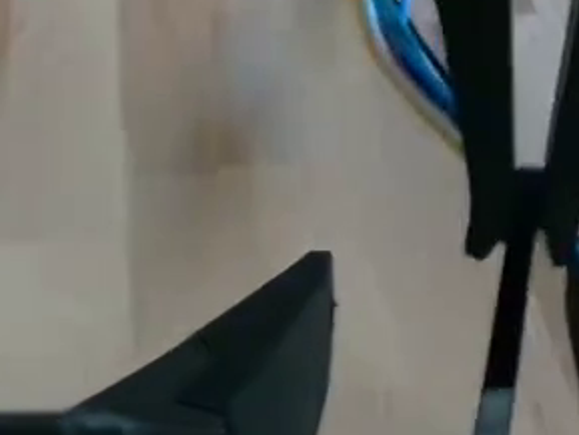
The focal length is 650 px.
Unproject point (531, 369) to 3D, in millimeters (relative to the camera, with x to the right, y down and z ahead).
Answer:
(54, 34, 140)

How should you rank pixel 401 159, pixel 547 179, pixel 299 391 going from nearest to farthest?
pixel 299 391
pixel 547 179
pixel 401 159

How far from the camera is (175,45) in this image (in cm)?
19.0

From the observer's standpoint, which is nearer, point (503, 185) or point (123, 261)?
point (503, 185)

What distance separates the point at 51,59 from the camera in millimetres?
185

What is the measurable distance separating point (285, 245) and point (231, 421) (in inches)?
3.86

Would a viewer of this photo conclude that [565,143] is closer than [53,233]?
Yes

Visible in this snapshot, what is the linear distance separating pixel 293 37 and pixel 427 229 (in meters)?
0.07

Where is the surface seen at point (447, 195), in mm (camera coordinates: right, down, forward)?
(41, -6, 164)

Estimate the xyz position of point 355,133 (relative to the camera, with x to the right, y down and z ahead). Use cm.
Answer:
(1.8, -2.3, 17.4)

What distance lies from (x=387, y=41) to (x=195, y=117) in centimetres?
6.3

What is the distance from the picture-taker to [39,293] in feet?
0.49

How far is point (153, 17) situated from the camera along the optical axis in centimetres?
19.6

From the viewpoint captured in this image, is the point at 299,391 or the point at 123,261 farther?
the point at 123,261

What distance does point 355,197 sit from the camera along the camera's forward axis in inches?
6.43

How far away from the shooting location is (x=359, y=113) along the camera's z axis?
0.18 m

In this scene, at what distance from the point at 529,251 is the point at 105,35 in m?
0.14

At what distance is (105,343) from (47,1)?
109 millimetres

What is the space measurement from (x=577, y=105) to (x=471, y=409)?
0.07 meters

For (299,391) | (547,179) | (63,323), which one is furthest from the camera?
(63,323)

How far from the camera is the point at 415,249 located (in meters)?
0.16

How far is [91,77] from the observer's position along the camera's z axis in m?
0.18

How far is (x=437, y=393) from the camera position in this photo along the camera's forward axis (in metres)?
0.14
